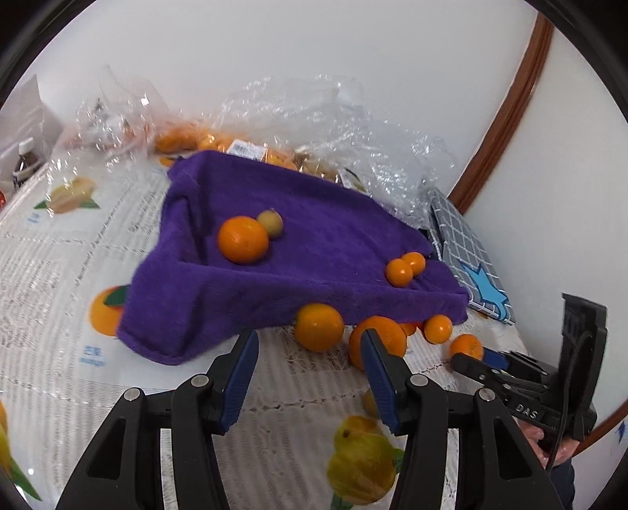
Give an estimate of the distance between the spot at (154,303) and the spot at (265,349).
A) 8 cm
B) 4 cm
A)
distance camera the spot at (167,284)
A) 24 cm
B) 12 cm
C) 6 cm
B)
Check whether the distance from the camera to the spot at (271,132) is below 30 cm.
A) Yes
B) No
B)
